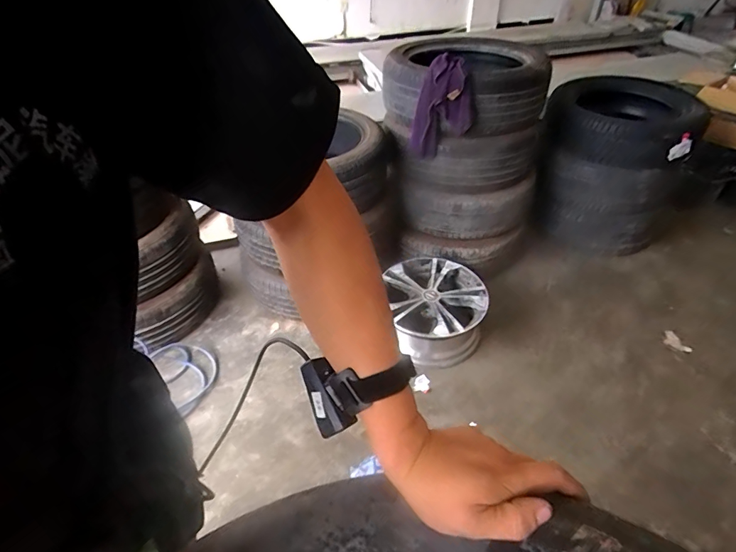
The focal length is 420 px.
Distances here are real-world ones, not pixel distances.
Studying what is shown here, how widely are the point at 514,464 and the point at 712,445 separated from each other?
1440 mm

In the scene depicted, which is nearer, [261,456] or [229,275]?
[261,456]

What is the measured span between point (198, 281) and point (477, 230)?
1.192 metres

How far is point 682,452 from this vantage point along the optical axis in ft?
4.363

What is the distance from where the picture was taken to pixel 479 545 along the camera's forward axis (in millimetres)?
320

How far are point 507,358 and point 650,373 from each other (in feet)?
1.599

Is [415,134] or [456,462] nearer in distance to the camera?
[456,462]

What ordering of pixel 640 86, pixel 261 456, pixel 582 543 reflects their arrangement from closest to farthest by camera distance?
pixel 582 543, pixel 261 456, pixel 640 86

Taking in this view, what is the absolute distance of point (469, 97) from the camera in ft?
4.719

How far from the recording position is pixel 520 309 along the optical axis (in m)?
2.055

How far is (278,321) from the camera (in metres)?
1.734

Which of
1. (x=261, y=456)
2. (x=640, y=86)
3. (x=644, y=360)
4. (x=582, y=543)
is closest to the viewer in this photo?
(x=582, y=543)

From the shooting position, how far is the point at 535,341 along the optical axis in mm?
1731

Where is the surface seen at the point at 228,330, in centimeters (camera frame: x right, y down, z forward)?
(-57.9, 22.5, 174.5)

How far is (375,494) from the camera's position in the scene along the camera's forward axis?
1.200 feet

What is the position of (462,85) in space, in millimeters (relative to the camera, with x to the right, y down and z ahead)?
(317, -638, 1408)

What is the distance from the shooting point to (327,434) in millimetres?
384

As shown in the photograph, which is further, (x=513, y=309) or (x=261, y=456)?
(x=513, y=309)

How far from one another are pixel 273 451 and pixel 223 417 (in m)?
0.251

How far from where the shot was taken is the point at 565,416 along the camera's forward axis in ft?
4.895

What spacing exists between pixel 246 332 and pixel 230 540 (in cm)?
140.3

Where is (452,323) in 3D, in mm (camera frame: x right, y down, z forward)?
(298, 166, 1478)

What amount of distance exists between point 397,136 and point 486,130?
0.342m
